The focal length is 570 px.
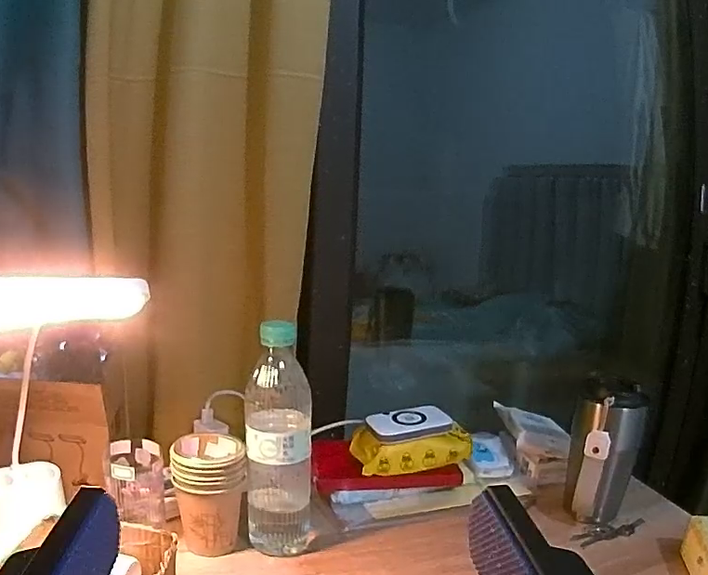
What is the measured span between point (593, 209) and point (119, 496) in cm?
99.8

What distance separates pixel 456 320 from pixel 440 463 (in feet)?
1.134

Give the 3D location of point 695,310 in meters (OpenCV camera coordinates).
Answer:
(0.730, 0.033, 1.064)

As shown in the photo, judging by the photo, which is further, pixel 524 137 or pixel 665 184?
pixel 665 184

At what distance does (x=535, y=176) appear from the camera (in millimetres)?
992

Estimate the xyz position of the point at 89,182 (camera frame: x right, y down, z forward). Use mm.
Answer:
(-279, -117, 560)

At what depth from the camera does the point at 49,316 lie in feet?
1.215

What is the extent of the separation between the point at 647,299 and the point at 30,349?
1215mm

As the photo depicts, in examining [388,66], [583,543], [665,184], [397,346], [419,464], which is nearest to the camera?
[583,543]

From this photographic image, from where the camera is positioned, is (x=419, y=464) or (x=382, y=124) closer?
(x=419, y=464)

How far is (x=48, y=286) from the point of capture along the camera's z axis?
0.353 meters

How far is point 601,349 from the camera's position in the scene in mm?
1165

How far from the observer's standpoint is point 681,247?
3.603ft

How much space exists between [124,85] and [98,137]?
65 mm

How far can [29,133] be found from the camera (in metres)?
0.531

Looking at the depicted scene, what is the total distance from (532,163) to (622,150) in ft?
0.953

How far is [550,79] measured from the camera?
97.2cm

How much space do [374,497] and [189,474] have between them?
244mm

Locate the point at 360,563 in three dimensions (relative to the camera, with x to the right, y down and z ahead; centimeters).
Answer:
(1.0, 27.1, 52.0)

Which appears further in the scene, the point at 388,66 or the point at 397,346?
the point at 397,346

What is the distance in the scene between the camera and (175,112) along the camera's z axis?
1.933 ft

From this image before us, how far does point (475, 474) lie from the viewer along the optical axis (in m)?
0.677

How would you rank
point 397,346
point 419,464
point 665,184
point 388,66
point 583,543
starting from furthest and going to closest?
point 665,184 → point 397,346 → point 388,66 → point 419,464 → point 583,543
